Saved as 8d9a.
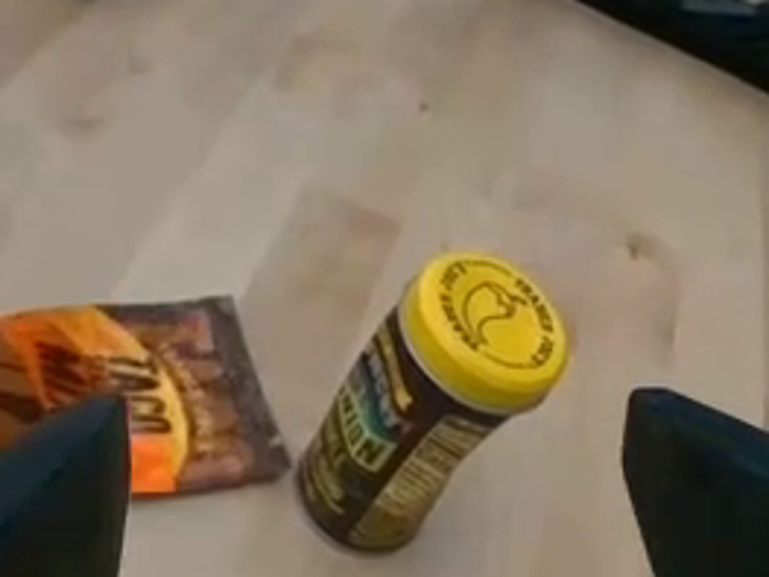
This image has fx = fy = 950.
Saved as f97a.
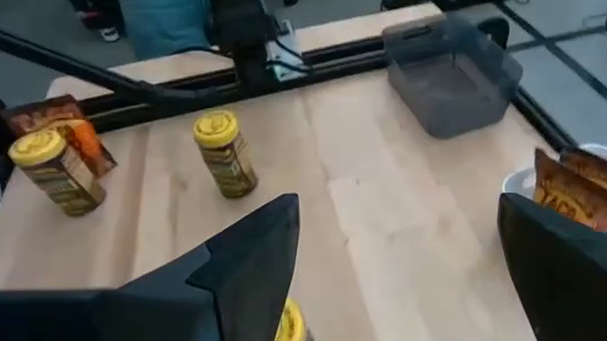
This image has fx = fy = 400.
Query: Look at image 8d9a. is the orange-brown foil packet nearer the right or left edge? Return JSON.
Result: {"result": "left"}
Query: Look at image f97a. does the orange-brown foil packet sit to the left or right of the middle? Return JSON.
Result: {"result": "left"}
